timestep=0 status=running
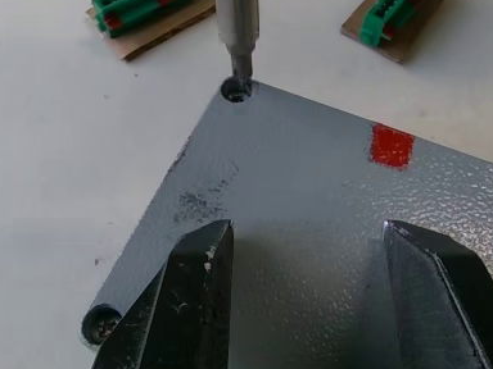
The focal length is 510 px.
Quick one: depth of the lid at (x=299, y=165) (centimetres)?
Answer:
11.0
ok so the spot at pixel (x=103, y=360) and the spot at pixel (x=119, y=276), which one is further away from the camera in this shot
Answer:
spot at pixel (x=119, y=276)
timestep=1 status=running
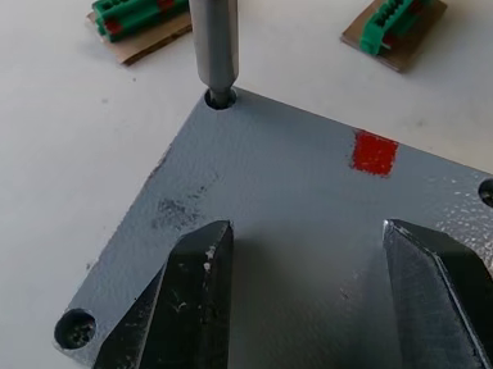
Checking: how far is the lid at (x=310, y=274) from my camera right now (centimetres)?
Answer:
9.9
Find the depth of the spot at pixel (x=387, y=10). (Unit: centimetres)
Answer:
18.8
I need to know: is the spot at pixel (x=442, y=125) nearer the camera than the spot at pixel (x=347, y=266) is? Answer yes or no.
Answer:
No.
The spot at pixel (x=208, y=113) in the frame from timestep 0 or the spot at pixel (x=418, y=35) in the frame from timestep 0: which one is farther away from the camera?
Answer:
spot at pixel (x=418, y=35) in the frame from timestep 0
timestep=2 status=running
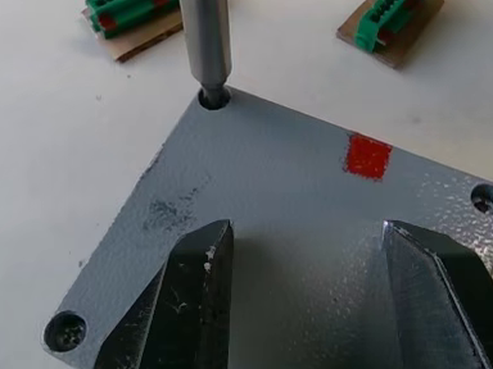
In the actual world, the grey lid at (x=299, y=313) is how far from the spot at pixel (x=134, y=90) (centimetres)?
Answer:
11.8
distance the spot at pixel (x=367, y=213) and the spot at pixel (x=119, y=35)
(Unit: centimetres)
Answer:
13.1
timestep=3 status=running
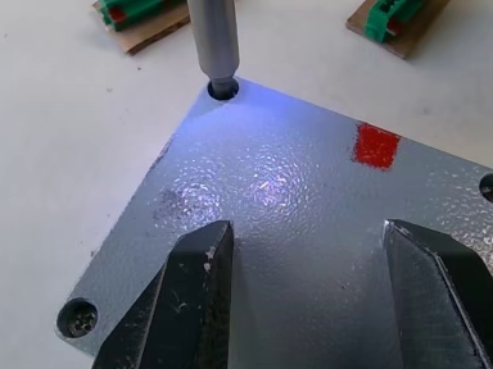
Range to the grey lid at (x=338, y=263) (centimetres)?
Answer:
10.0
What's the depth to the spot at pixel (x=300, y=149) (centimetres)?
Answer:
11.1
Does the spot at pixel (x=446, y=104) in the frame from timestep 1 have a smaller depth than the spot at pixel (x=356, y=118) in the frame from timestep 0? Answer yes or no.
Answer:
No.
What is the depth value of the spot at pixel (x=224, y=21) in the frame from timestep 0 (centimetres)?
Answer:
10.7
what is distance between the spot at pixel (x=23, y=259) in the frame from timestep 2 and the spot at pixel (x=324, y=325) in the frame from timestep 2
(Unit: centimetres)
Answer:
9.8
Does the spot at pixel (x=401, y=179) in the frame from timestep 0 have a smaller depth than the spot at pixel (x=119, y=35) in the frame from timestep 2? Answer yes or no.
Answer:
Yes.
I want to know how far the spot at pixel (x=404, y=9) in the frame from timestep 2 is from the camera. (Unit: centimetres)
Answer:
19.0
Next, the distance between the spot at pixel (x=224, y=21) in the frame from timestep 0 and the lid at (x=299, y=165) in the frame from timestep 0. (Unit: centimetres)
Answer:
3.5
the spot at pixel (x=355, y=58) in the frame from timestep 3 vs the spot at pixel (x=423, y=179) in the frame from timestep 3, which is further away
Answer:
spot at pixel (x=355, y=58) in the frame from timestep 3
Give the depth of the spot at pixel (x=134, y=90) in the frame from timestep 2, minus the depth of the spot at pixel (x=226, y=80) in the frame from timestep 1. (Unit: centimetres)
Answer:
7.9
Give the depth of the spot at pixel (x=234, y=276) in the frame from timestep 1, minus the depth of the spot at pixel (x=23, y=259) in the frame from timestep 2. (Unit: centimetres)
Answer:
-5.2
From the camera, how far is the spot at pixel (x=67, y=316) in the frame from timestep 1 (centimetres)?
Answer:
9.0
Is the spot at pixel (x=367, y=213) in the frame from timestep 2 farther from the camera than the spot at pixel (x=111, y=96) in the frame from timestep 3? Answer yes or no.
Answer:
No.
